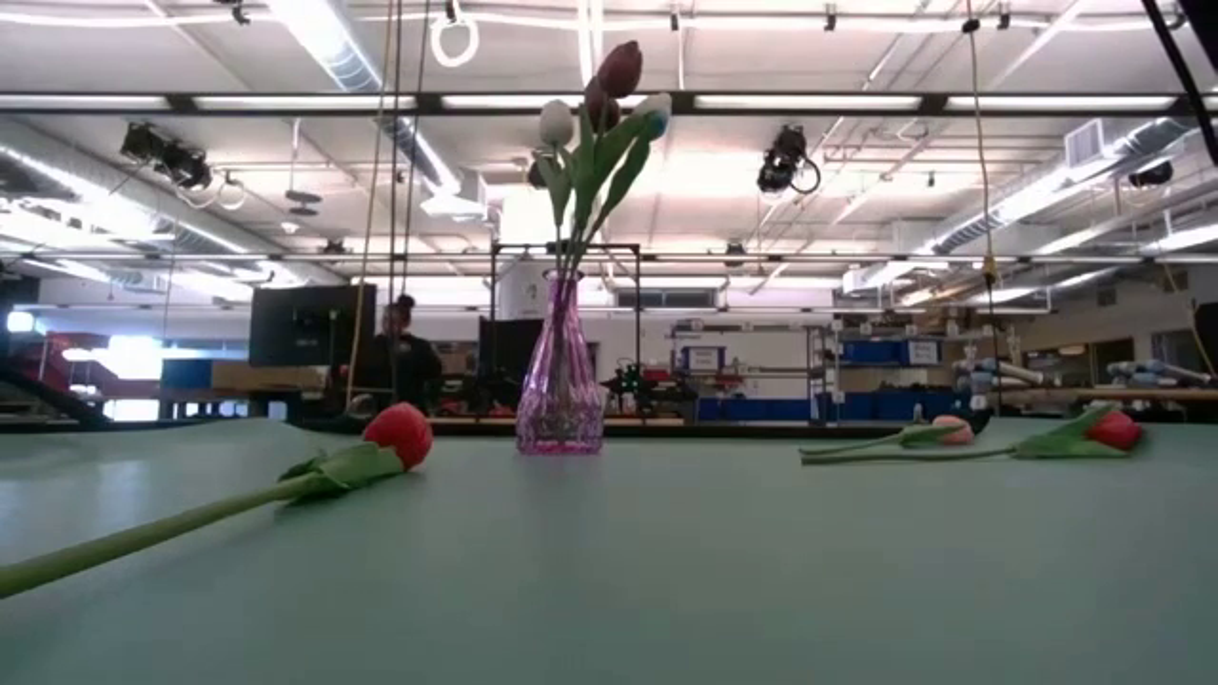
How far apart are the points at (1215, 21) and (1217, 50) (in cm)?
1.6
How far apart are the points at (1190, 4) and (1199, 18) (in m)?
0.010
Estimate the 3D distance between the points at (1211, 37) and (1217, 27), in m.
0.006
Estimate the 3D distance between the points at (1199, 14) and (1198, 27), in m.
0.007
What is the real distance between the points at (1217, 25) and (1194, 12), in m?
0.014
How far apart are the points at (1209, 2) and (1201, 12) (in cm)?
0.6
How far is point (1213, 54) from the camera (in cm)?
36.8
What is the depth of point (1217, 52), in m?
0.366
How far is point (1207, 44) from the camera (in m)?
0.368
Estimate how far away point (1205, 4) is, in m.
0.360
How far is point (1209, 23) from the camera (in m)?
0.362
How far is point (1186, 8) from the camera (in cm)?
36.8
